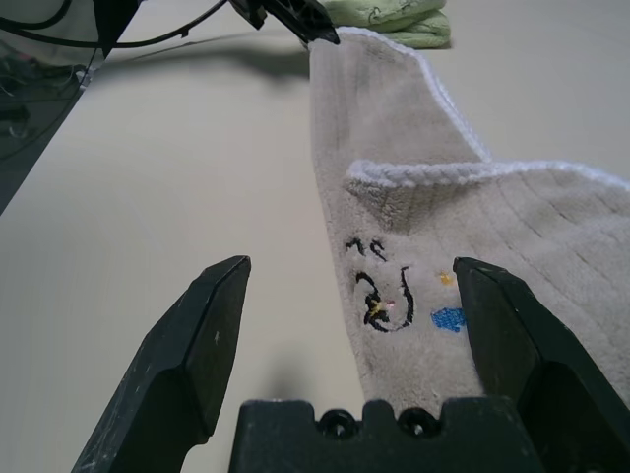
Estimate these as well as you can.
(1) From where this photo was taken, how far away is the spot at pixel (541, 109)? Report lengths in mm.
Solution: 324mm
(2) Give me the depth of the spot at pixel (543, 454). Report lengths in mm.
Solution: 75mm
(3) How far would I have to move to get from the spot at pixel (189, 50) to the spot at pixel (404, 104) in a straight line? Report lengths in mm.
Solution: 252mm
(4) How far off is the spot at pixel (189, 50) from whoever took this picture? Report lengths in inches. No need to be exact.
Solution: 16in
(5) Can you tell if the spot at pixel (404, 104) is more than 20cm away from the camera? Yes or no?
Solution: Yes
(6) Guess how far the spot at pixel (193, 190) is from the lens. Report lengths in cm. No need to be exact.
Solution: 23cm
